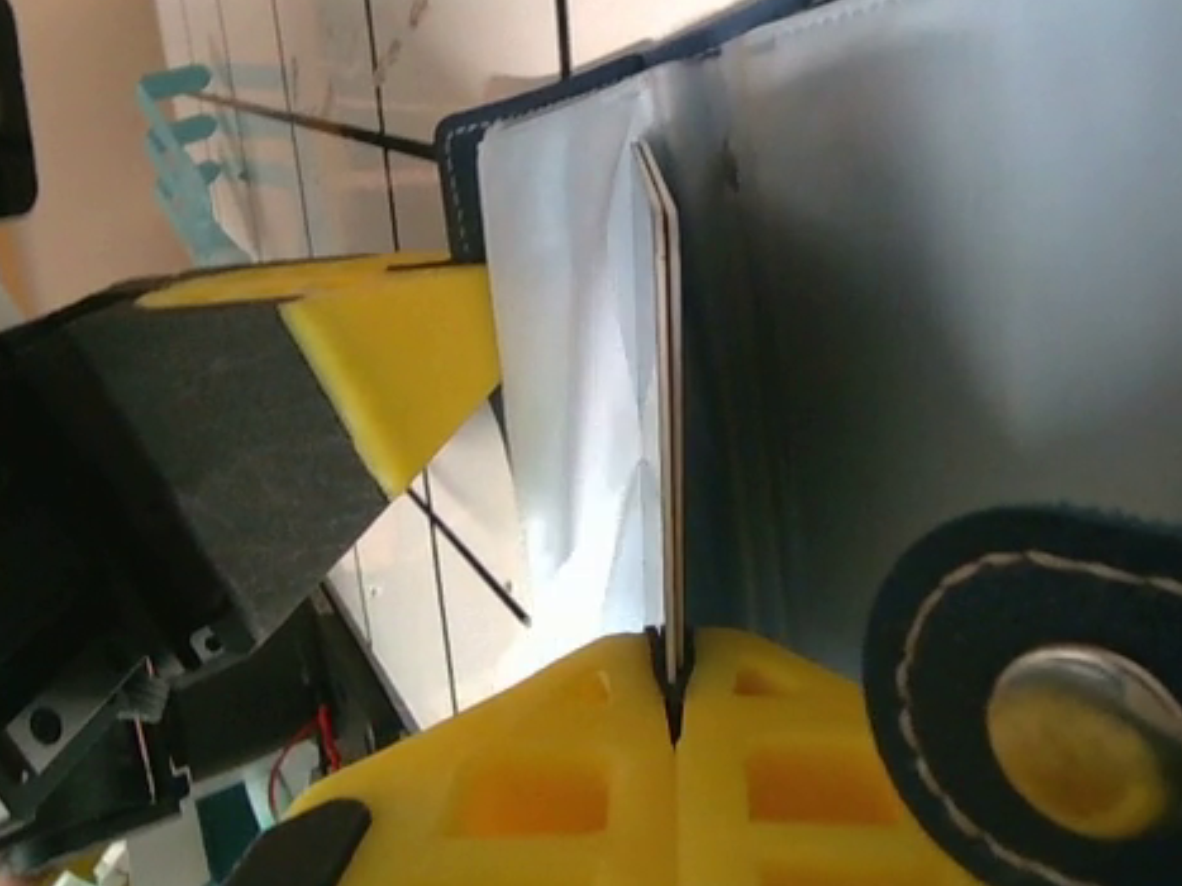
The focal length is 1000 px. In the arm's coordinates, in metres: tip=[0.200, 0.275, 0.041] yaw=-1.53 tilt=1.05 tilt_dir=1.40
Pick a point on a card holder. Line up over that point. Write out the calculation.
Card holder: pixel (1036, 239)
Spot straight below the gripper: (871, 617)
Gap right in the image ≈ 0.017 m
Gap up in the image ≈ 0.043 m
Image right, in the arm's axes = (cos(yaw), sin(yaw)) = (cos(-1.53), sin(-1.53)) = (0.041, -0.999)
Image up, in the arm's axes = (-sin(yaw), cos(yaw)) = (0.999, 0.041)
Move = gap right * image right + gap up * image up = 0.017 * (0.041, -0.999) + 0.043 * (0.999, 0.041) = (0.044, -0.015) m
Goal = tip + move = (0.200, 0.275) + (0.044, -0.015) = (0.244, 0.260) m
Length of the move = sqrt(0.044^2 + (-0.015)^2) = 0.046 m
Lined up to begin with (within 0.02 m)? 0.046 >= 0.02, so no
